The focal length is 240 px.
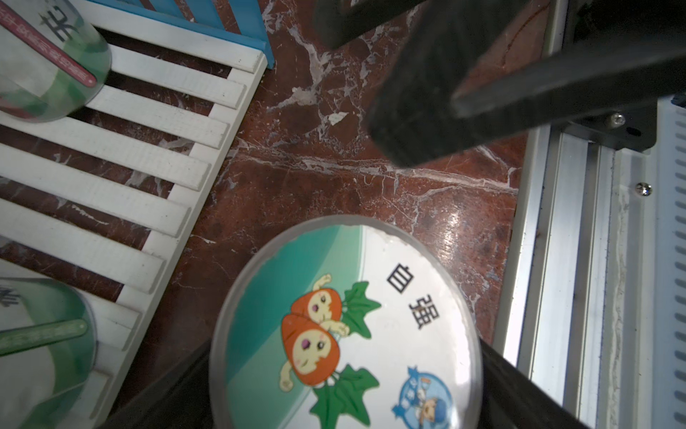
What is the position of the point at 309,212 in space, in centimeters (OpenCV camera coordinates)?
(-2.3, -0.1, 17.4)

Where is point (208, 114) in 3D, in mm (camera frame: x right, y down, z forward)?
(-101, -70, 182)

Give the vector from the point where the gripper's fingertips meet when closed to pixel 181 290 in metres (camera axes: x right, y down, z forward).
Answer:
(-0.107, -0.003, 0.065)

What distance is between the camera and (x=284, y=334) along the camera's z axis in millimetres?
71

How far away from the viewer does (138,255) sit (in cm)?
14.7

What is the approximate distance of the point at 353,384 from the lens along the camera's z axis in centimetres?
6.7

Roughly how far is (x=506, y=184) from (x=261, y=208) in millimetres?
184

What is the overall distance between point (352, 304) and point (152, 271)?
0.137 m

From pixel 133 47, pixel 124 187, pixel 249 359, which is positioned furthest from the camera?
pixel 133 47

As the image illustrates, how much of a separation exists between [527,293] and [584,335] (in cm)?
4.0

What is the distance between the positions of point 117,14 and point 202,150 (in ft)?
0.456

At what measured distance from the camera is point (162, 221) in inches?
5.98

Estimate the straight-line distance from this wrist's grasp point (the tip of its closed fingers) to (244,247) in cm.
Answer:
10.2

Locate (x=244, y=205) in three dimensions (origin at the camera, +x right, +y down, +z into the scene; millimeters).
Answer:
(-71, -6, 175)

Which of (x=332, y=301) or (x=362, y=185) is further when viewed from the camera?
(x=362, y=185)

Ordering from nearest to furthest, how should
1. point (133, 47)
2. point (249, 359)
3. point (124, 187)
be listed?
point (249, 359) → point (124, 187) → point (133, 47)

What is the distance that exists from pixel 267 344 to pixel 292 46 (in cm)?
22.4

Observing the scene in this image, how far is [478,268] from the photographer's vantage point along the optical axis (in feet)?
0.545

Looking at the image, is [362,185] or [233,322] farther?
[362,185]

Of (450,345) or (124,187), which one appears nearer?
(450,345)

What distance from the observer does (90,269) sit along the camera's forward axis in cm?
14.5

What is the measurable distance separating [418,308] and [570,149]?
209 mm

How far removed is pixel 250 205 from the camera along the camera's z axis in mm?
175

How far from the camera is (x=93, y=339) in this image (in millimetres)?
133

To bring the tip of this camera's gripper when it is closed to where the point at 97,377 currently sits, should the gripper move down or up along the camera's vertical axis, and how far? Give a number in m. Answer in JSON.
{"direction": "down", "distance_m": 0.035}

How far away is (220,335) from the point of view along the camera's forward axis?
0.237ft

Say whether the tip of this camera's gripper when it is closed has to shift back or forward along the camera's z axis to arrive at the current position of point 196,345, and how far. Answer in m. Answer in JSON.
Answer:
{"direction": "forward", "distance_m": 0.057}
